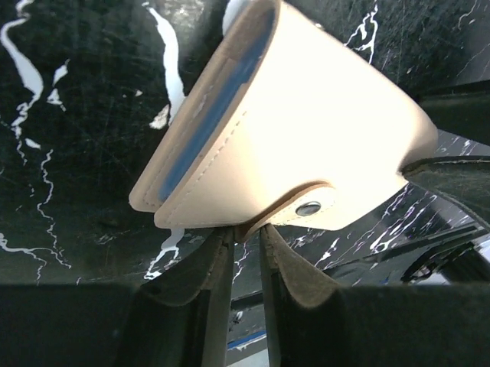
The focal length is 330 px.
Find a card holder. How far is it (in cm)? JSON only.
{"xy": [292, 130], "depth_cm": 9.4}
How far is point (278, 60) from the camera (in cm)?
7.7
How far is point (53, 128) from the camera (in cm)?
8.0
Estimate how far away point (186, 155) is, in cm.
9.3
